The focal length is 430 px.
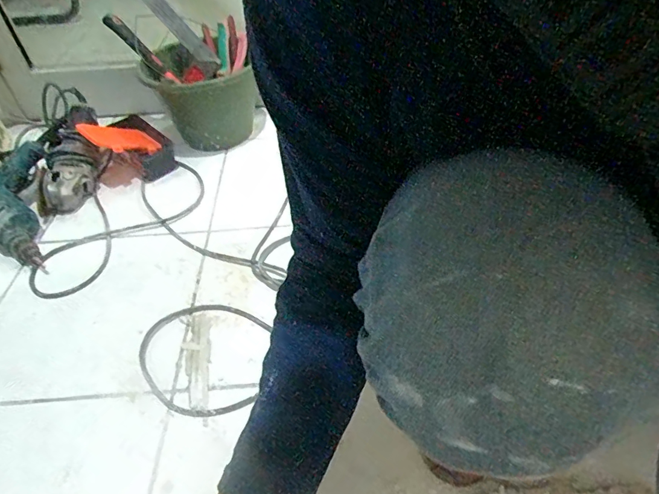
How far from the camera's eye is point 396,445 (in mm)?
483

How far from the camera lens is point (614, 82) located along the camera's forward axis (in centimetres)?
26.9

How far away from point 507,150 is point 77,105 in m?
0.899

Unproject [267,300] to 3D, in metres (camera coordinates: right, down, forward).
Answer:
(-0.092, 0.080, 0.643)

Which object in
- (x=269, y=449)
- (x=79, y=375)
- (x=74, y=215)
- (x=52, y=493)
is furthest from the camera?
(x=74, y=215)

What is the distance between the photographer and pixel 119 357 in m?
0.584

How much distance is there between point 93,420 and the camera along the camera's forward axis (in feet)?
1.726

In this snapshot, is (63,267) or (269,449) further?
(63,267)

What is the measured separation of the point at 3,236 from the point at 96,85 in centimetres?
41.2

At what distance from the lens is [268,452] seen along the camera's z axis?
1.105ft

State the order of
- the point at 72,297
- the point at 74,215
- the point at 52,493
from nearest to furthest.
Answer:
the point at 52,493 < the point at 72,297 < the point at 74,215

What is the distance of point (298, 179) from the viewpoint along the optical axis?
0.302m

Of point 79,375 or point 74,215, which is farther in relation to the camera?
point 74,215

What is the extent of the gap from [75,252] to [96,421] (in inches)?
12.92

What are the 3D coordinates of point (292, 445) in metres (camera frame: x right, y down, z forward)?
(-0.029, 0.157, 0.344)

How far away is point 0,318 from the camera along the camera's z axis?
634 millimetres

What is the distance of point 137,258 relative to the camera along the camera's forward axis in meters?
0.708

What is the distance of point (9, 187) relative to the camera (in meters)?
0.809

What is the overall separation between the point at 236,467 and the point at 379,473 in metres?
0.201

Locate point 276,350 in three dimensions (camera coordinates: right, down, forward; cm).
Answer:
(-4.4, 8.5, 35.8)

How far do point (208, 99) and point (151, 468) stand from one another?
0.659m

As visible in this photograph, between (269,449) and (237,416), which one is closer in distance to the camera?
(269,449)

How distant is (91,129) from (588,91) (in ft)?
2.658
